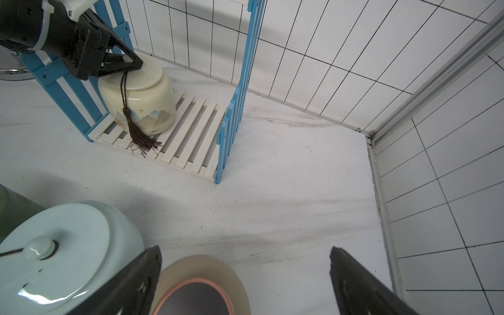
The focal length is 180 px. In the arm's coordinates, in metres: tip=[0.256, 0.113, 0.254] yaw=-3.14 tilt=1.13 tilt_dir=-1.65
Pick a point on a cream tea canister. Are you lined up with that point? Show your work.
Cream tea canister: at (142, 98)
Where the gripper would land if lowered straight down: (225, 281)
Gap right in the picture ≈ -0.166 m
Gap up in the picture ≈ 0.242 m
Picture right, in the arm's axes = (cos(yaw), sin(yaw)) = (cos(-3.14), sin(-3.14)) = (-1.000, -0.002)
Picture up, in the arm's axes = (-sin(yaw), cos(yaw)) = (0.002, -1.000)
Move = gap right · picture right + gap up · picture up = -0.166 · (-1.000, -0.002) + 0.242 · (0.002, -1.000) = (0.166, -0.242) m
New position = tip + move = (0.256, 0.113) + (0.166, -0.242) = (0.422, -0.129) m
Length of the move = √(0.166² + (-0.242)²) = 0.293 m
Lined up (within 0.02 m)? 0.293 ≥ 0.02, so no
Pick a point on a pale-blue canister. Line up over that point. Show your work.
Pale-blue canister: at (68, 245)
Where the gripper would land if lowered straight down: (225, 281)
Gap right in the picture ≈ -0.162 m
Gap up in the picture ≈ 0.023 m
Picture right, in the arm's axes = (cos(yaw), sin(yaw)) = (cos(-3.14), sin(-3.14)) = (-1.000, -0.002)
Picture up, in the arm's axes = (-sin(yaw), cos(yaw)) = (0.002, -1.000)
Move = gap right · picture right + gap up · picture up = -0.162 · (-1.000, -0.002) + 0.023 · (0.002, -1.000) = (0.162, -0.023) m
New position = tip + move = (0.256, 0.113) + (0.162, -0.023) = (0.418, 0.090) m
Length of the move = √(0.162² + (-0.023)²) = 0.164 m
Lined up before the move (within 0.02 m)? 0.164 ≥ 0.02, so no
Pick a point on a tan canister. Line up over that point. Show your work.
Tan canister: at (191, 268)
Where the gripper would land if lowered straight down: (225, 281)
Gap right in the picture ≈ -0.038 m
Gap up in the picture ≈ 0.009 m
Picture right, in the arm's axes = (cos(yaw), sin(yaw)) = (cos(-3.14), sin(-3.14)) = (-1.000, -0.002)
Picture up, in the arm's axes = (-sin(yaw), cos(yaw)) = (0.002, -1.000)
Move = gap right · picture right + gap up · picture up = -0.038 · (-1.000, -0.002) + 0.009 · (0.002, -1.000) = (0.038, -0.009) m
New position = tip + move = (0.256, 0.113) + (0.038, -0.009) = (0.294, 0.104) m
Length of the move = √(0.038² + (-0.009)²) = 0.039 m
Lined up before the move (within 0.02 m)? 0.039 ≥ 0.02, so no
